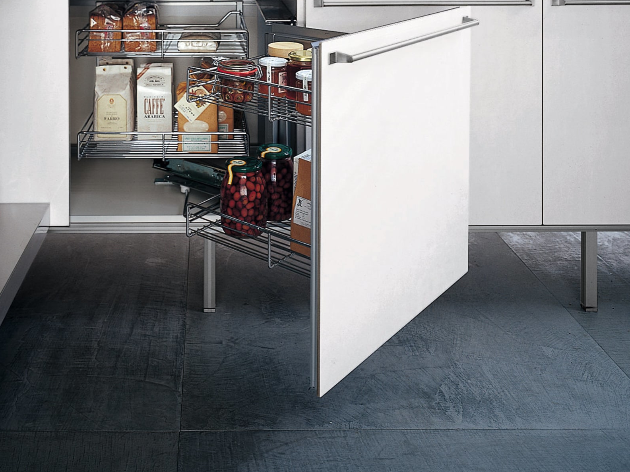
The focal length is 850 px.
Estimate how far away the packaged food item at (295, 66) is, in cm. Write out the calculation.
Opposite edges: (295, 49), (295, 100)
Actual span ≈ 12.1 cm
Apparent span = 100 - 49 = 51 px
Depth = focal length × actual span / apparent span = 850 × 12.1 / 51 = 201.7 cm
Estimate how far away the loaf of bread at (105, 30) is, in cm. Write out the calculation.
Opposite edges: (106, 2), (104, 52)
Actual span ≈ 14.0 cm
Apparent span = √((106 - 104)² + (52 - 2)²) = 50 px
Depth = focal length × actual span / apparent span = 850 × 14.0 / 50 = 238.0 cm
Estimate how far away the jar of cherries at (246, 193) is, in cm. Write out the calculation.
Opposite edges: (245, 158), (245, 237)
Actual span ≈ 19.3 cm
Apparent span = 237 - 158 = 79 px
Depth = focal length × actual span / apparent span = 850 × 19.3 / 79 = 207.7 cm
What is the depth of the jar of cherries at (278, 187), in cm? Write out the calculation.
Opposite edges: (275, 143), (281, 221)
Actual span ≈ 19.3 cm
Apparent span = √((281 - 275)² + (221 - 143)²) = 78 px
Depth = focal length × actual span / apparent span = 850 × 19.3 / 78 = 210.3 cm
